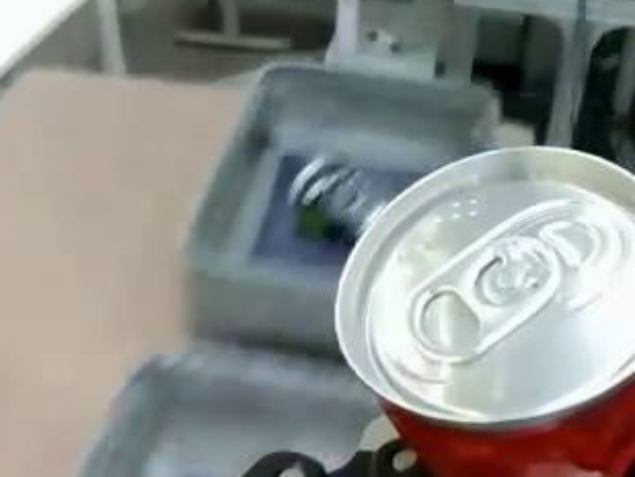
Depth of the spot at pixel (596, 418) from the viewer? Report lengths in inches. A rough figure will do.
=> 3 in.
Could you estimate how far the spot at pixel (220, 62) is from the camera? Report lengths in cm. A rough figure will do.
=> 259 cm.
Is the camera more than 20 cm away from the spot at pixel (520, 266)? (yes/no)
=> No.
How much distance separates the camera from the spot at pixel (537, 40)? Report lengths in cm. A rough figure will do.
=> 175 cm.
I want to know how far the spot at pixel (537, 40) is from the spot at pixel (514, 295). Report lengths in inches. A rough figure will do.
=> 71 in.
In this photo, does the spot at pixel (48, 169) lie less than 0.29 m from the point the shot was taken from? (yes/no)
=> No.
